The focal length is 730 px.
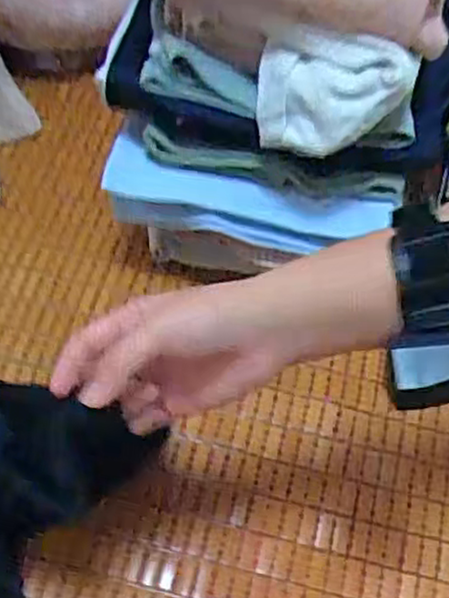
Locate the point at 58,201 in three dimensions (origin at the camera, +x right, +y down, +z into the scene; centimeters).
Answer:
(-16.8, -9.7, 74.6)

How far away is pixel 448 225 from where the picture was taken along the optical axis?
374mm

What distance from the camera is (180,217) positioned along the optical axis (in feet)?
2.024

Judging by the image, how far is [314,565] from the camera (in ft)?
1.808

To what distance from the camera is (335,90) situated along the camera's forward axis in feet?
1.792

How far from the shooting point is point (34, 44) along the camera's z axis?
2.603 ft

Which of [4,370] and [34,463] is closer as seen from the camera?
[34,463]

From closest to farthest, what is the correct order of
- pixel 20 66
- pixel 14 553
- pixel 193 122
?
pixel 14 553
pixel 193 122
pixel 20 66

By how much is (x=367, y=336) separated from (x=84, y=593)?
1.002 ft

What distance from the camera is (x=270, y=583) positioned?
542 millimetres

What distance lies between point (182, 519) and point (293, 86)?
33.6cm

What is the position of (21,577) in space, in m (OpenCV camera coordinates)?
(-0.154, 0.210, 0.520)

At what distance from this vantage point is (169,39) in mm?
574

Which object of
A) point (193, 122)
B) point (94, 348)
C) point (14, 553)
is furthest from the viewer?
point (193, 122)

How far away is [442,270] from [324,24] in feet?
0.800

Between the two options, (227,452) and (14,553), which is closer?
(14,553)

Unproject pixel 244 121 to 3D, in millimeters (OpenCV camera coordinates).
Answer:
(14, -134, 583)

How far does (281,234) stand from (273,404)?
5.65 inches

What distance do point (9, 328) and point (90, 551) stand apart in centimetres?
22.1

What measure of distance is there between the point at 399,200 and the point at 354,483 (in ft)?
0.759

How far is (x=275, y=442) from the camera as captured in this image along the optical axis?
60.9cm

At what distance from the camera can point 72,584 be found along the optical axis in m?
0.525

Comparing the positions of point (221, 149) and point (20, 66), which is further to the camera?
point (20, 66)
